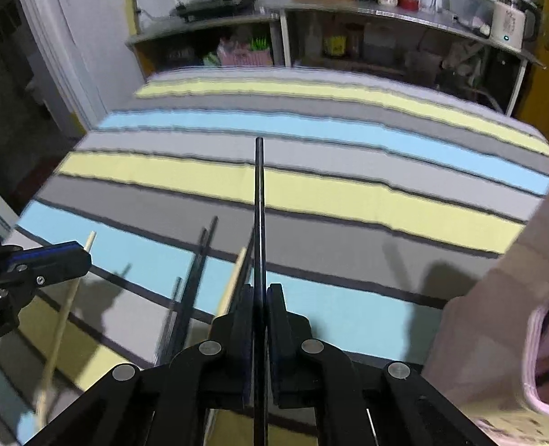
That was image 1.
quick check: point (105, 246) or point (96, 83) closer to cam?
Closer: point (105, 246)
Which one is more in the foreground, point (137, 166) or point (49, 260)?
Point (49, 260), I think.
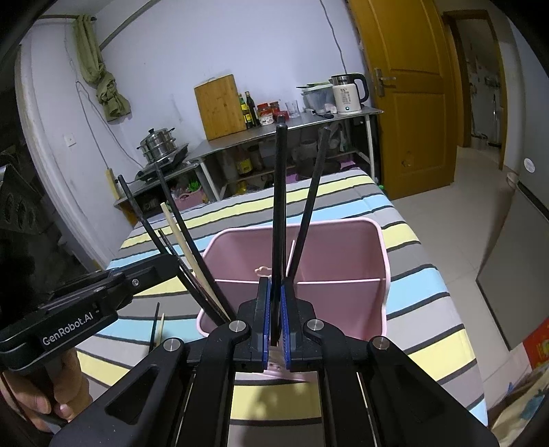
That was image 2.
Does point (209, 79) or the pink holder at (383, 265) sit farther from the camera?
Point (209, 79), I'd say.
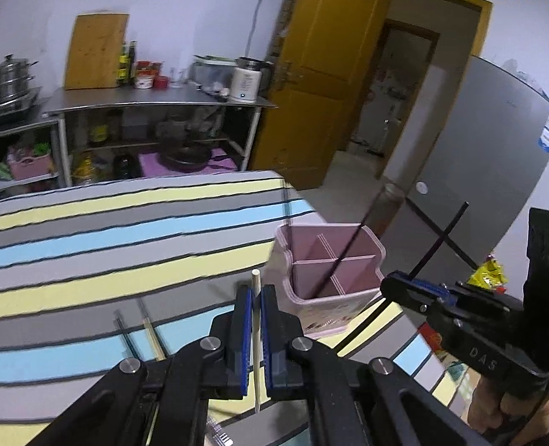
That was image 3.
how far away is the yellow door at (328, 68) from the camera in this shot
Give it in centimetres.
It's roughly 147.8 centimetres from the lens.
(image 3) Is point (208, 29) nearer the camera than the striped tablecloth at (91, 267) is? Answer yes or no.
No
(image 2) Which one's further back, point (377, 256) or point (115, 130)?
Point (115, 130) is farther.
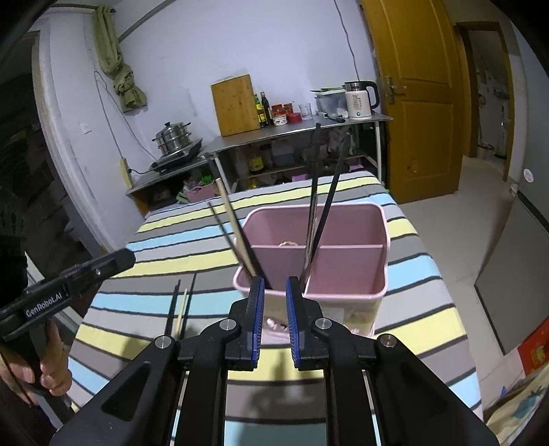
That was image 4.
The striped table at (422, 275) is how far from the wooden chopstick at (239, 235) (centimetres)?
About 27.0 centimetres apart.
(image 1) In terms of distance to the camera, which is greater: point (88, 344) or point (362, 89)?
Probably point (362, 89).
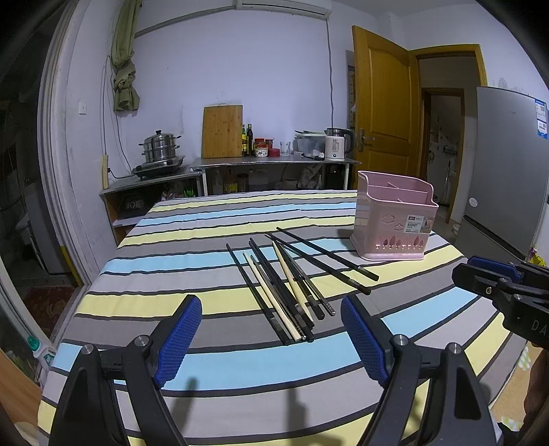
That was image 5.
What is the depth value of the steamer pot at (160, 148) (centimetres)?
It's about 118.1 centimetres away.
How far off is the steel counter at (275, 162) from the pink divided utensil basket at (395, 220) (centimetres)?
Roughly 110.8 centimetres.
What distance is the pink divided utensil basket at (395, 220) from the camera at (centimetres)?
30.8 centimetres.
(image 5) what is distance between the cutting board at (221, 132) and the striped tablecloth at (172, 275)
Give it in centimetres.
roughly 148.3 centimetres
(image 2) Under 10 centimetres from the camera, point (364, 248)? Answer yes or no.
No
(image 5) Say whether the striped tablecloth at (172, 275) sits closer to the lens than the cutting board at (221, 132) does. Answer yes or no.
Yes
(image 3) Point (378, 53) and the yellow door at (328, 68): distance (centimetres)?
Close to 192.1 centimetres.
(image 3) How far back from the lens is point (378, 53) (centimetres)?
The depth is 263.2 centimetres.
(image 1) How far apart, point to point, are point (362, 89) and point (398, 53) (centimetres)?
Around 107.6 centimetres.
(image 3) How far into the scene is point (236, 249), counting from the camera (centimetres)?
Around 46.0 centimetres.
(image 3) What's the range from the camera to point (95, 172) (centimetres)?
Depth: 122.6 centimetres.
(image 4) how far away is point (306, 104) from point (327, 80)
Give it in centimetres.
Approximately 27.5 centimetres.
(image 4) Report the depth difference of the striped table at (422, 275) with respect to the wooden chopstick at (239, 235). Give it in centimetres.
About 4.1 centimetres further away.
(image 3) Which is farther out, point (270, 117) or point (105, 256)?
Point (270, 117) is farther.
